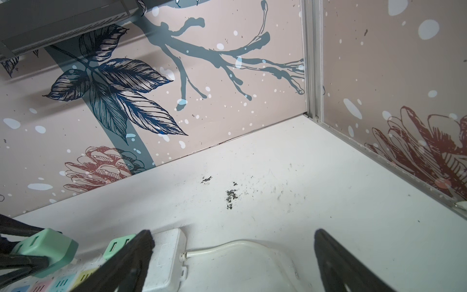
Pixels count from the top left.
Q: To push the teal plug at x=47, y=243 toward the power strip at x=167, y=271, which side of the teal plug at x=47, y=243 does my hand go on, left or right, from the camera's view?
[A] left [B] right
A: A
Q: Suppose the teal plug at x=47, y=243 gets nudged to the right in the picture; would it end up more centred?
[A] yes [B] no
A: A
